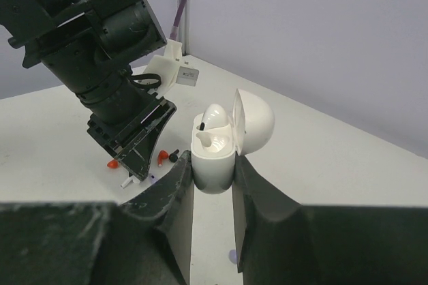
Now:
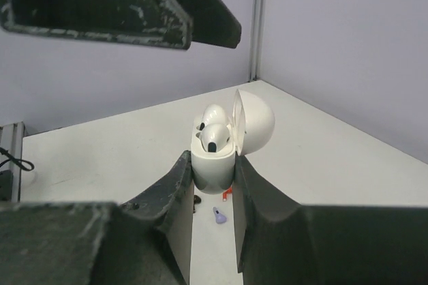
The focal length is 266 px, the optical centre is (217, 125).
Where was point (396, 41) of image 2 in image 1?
[309, 11]
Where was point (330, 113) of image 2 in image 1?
[257, 83]
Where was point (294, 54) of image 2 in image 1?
[221, 27]
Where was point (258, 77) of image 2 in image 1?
[187, 52]
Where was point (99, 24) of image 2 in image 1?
moved
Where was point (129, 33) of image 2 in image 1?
moved
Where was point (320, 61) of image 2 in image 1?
[246, 33]
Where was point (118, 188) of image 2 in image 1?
[38, 166]
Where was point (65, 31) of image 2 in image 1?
moved
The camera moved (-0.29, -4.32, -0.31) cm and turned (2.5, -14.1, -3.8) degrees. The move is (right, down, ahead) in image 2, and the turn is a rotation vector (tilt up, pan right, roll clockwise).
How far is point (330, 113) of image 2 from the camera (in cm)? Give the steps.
In image 1: (257, 83)
Lens distortion: small
Corrected for the turn = (257, 83) rotated by (-2.5, 14.1, 3.8) degrees = (330, 97)
Shift in y = 97 − 113 = -16 px
Pixels from centre = 97 − 125 = -28 px
Depth = (focal length × move down − pixels from centre × move ahead) ÷ shift = (266 × (-4.32) − (-28) × (-0.31)) ÷ (-16) = (-1149.12 − 8.68) ÷ (-16) = -1157.8 ÷ (-16) = 72.4 cm
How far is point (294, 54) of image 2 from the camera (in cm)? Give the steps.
In image 1: (221, 27)
Lens distortion: small
Corrected for the turn = (221, 27) rotated by (-2.5, 14.1, 3.8) degrees = (294, 39)
Shift in y = 39 − 54 = -15 px
Pixels from centre = 39 − 125 = -86 px
Depth = (focal length × move down − pixels from centre × move ahead) ÷ shift = (266 × (-4.32) − (-86) × (-0.31)) ÷ (-15) = (-1149.12 − 26.66) ÷ (-15) = -1175.78 ÷ (-15) = 78.4 cm
